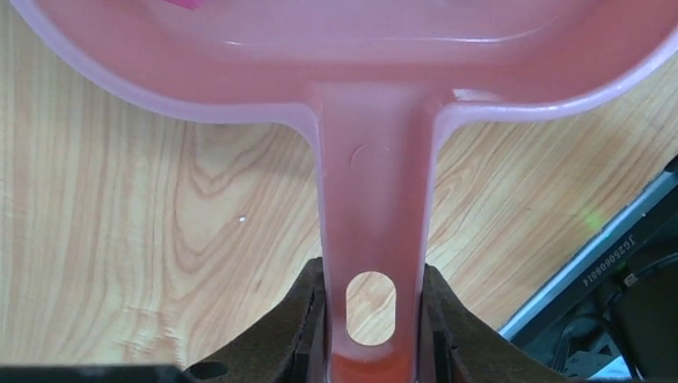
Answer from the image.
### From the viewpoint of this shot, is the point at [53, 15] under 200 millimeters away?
Yes.

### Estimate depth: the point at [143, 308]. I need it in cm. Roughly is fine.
About 22 centimeters.

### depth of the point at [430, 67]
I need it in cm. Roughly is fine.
12 centimeters, roughly.

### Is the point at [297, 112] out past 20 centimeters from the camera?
No.

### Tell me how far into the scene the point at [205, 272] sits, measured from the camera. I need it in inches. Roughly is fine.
8 inches, roughly.

